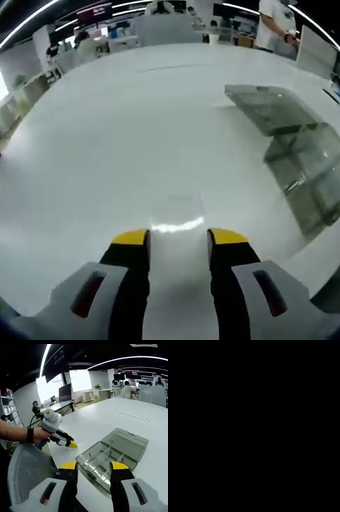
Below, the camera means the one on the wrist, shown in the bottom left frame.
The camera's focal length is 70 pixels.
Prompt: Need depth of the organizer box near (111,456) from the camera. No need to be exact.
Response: It's roughly 10 in from the lens.

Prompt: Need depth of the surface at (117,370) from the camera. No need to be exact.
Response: It's roughly 178 in from the lens.

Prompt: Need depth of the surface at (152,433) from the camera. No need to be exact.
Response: It's roughly 10 in from the lens.

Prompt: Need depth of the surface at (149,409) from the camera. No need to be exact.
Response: It's roughly 21 in from the lens.

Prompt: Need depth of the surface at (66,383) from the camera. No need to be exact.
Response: It's roughly 35 in from the lens.

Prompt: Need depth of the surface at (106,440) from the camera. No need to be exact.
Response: It's roughly 11 in from the lens.

